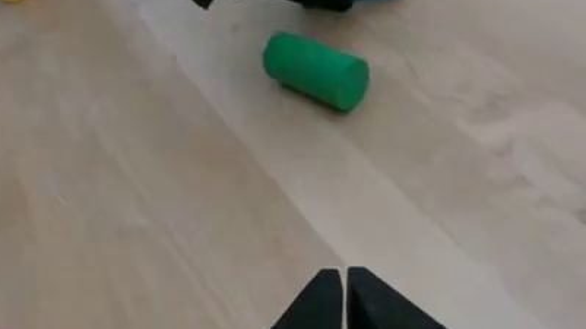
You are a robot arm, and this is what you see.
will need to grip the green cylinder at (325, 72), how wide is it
Around 2.8 centimetres, I'd say.
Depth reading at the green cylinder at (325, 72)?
Its depth is about 26.7 centimetres.
